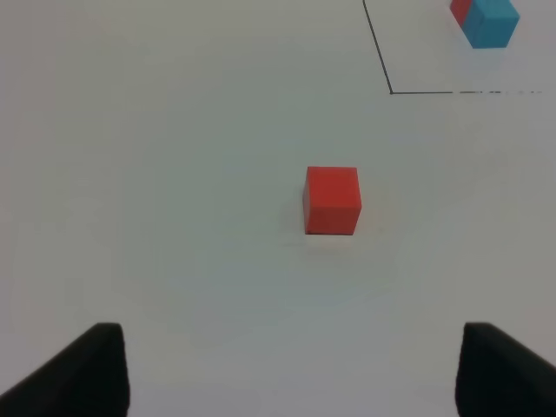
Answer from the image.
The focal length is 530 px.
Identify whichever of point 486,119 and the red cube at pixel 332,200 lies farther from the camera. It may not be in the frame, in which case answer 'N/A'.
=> point 486,119
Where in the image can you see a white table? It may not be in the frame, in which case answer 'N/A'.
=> 155,173
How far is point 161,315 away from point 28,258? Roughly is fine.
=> roughly 4 inches
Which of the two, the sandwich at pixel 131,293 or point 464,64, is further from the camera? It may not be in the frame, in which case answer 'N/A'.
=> N/A
